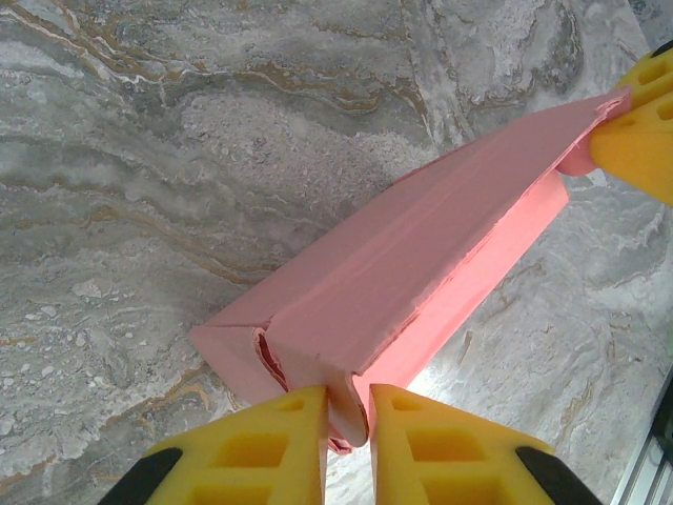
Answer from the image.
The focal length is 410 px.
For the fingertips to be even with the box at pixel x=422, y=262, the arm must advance 3.5cm.
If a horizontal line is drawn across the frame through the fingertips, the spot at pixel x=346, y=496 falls below it.
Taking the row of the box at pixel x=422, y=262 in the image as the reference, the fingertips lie below it.
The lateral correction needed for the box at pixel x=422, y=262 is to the right.
